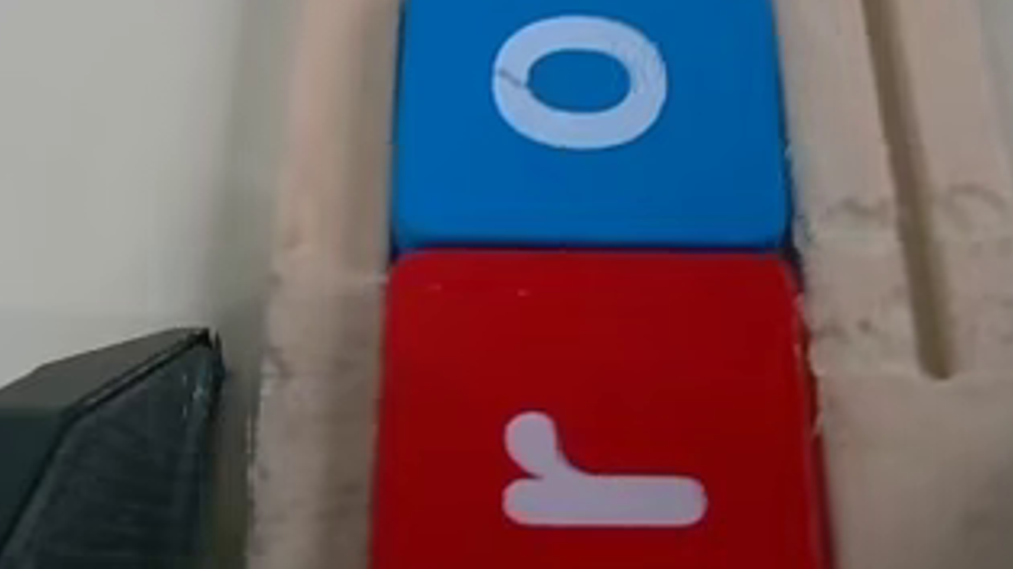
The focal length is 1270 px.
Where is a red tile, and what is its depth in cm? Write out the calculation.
Position in the image: (599, 506)
Edge pixels: (377, 467), (818, 467)
Span in pixels = 818 - 377 = 441 px
Physical span ≈ 3.1 cm
Depth = focal length · physical span / span in pixels = 1270 · 3.1 / 441 = 8.9 cm
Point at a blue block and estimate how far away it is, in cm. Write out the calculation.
Position in the image: (593, 75)
Edge pixels: (400, 91), (779, 91)
Span in pixels = 779 - 400 = 379 px
Physical span ≈ 3.1 cm
Depth = focal length · physical span / span in pixels = 1270 · 3.1 / 379 = 10.4 cm
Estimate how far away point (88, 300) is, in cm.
10.9
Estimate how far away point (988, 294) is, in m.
0.103
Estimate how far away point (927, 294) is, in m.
0.105
